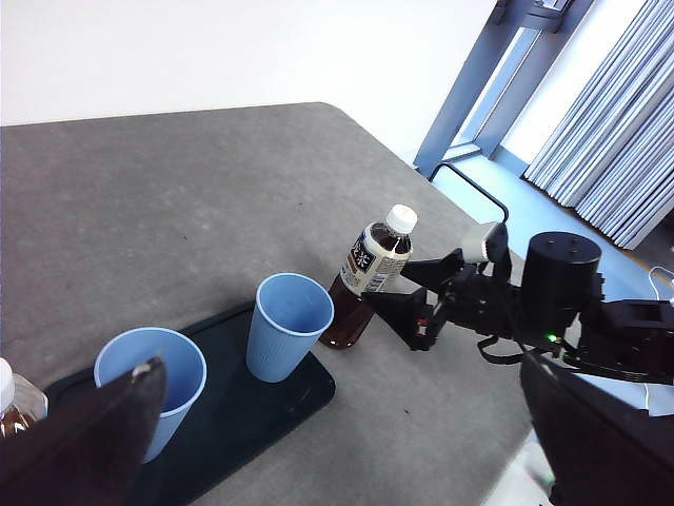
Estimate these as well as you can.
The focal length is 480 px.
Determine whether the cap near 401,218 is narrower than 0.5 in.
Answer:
no
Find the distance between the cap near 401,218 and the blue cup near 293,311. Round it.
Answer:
about 6 in
